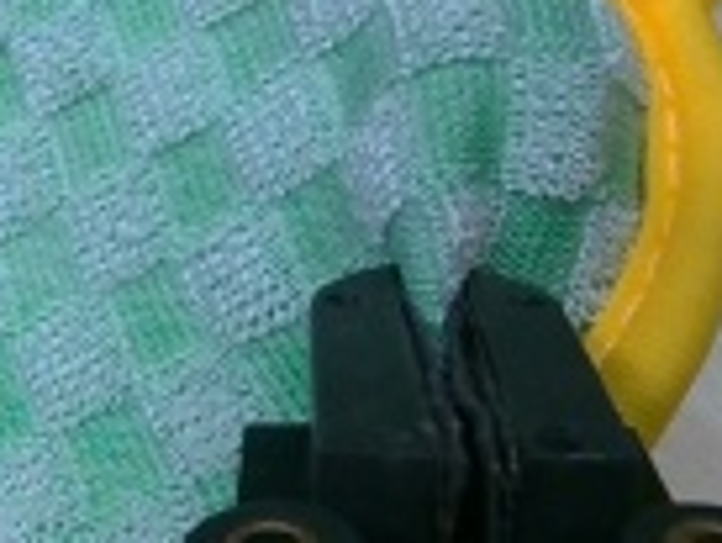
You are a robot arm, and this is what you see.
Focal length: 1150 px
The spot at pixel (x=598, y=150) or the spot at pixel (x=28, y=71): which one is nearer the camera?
spot at pixel (x=598, y=150)
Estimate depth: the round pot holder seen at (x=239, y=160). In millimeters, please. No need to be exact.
113
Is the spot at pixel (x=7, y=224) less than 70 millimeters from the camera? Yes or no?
no
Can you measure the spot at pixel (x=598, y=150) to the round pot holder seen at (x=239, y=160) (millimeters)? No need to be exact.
35
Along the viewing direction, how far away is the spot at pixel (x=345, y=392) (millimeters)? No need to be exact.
83
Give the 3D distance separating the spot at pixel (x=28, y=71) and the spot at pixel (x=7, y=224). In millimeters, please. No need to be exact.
20
